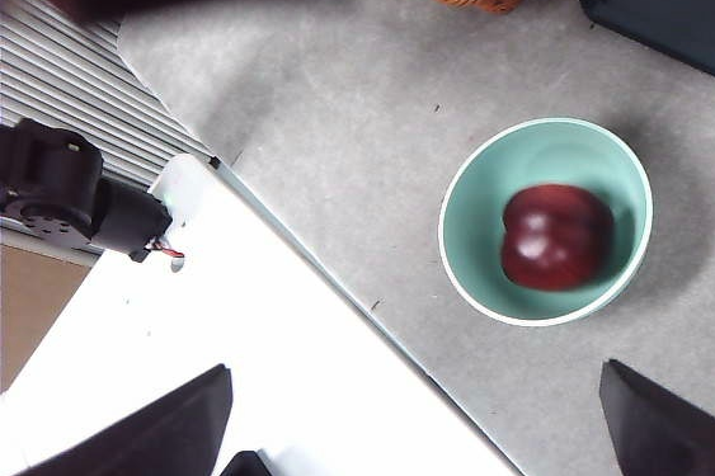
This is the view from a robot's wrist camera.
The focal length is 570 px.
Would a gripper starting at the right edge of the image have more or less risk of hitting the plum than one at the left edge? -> more
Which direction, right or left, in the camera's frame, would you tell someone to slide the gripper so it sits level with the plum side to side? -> right
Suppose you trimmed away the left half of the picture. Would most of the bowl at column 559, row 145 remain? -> yes
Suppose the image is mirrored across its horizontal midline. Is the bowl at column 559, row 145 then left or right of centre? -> right
